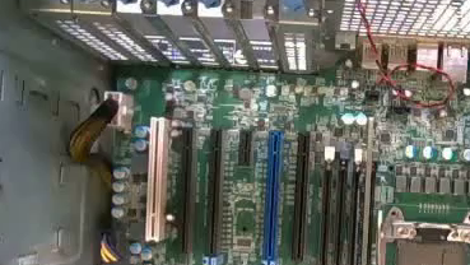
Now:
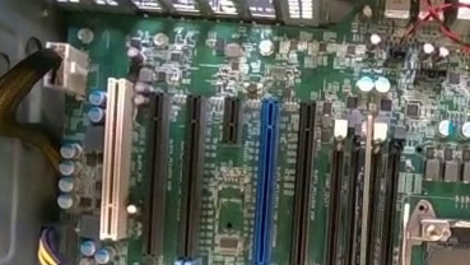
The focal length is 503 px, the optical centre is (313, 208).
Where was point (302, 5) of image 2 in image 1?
[298, 60]
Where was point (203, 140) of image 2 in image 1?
[223, 163]
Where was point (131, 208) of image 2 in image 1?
[169, 216]
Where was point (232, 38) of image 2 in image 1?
[244, 84]
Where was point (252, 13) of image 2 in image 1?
[260, 64]
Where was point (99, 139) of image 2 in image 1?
[143, 163]
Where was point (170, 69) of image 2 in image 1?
[196, 108]
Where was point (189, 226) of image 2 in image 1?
[213, 229]
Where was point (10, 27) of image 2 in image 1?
[80, 83]
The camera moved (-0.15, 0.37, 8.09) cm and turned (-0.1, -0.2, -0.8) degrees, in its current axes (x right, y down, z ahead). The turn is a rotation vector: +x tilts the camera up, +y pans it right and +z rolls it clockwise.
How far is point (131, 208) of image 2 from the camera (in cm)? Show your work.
In image 1: (169, 216)
Lens distortion: small
Corrected for the turn = (169, 216) rotated by (0.1, 0.2, 0.8) degrees = (171, 213)
Disparity in x = 171 - 131 = 40 px
Pixels from centre = 171 - 313 = -142 px
Depth = (focal length · move right - pixels from centre · move ahead) / disparity = (503 · (-0.15) - (-142) · 8.09) / 40 = (-75.45 - (-1148.78)) / 40 = 1073.33 / 40 = 26.8 cm
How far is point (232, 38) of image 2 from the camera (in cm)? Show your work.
In image 1: (244, 84)
Lens distortion: small
Corrected for the turn = (244, 84) rotated by (0.1, 0.2, 0.8) degrees = (248, 82)
Disparity in y = 82 - 38 = 44 px
Pixels from centre = 82 - 208 = -126 px
Depth = (focal length · move down - pixels from centre · move ahead) / disparity = (503 · 0.37 - (-126) · 8.09) / 44 = (186.11 - (-1019.34)) / 44 = 1205.45 / 44 = 27.4 cm
